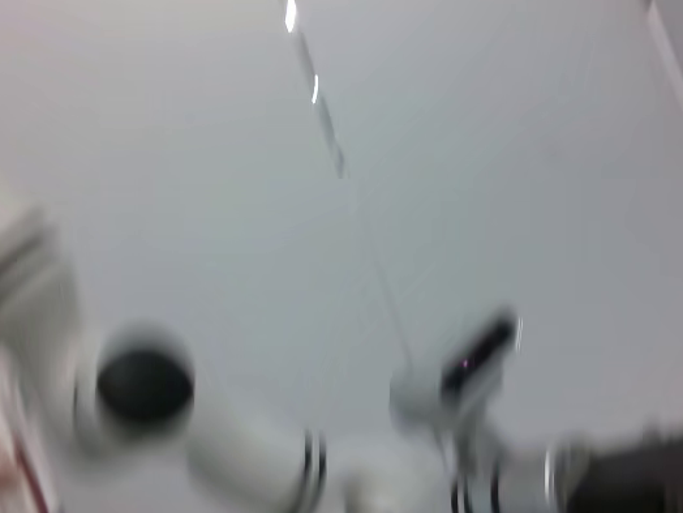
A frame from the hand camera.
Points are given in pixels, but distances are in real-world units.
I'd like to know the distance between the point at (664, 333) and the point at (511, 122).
Approximately 11.4 inches.
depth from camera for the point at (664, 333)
Approximately 34.3 inches.
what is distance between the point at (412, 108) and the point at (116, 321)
Approximately 15.9 inches.
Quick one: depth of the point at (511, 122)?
Approximately 35.4 inches.
